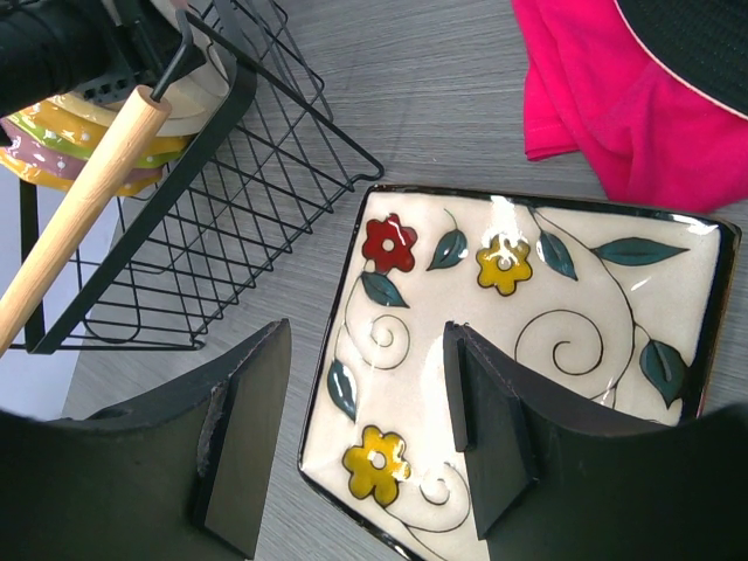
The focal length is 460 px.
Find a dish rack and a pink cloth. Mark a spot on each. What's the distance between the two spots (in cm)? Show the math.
Dish rack: at (269, 166), depth ≈ 46.6 cm
Pink cloth: at (660, 146), depth ≈ 23.2 cm
Gap across the image ≈ 25.9 cm
Depth gap = 46.6 - 23.2 = 23.4 cm
Total distance = √(gap across the image² + depth gap²) = √(25.9² + 23.4²) = 34.9 cm
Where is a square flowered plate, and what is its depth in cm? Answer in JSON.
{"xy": [603, 295], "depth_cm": 22.2}
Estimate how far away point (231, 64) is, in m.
0.25
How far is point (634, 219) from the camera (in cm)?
21.3
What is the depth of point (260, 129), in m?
0.49
